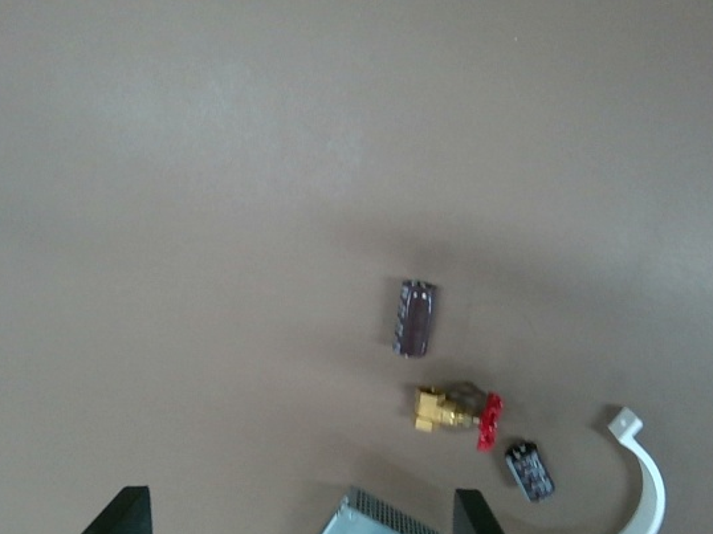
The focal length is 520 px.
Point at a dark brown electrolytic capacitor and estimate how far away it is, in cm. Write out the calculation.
Location: (416, 293)
Edges: (409, 357), (419, 281)
Size in pixels = sqrt((419 - 409)^2 + (357 - 281)^2) = 77 px
Physical size ≈ 6.5 cm
Depth = focal length * physical size / size in pixels = 520 * 6.5 / 77 = 43.9 cm
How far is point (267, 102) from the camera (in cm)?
42.2
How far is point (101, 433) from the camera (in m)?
0.510
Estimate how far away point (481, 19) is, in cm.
39.5
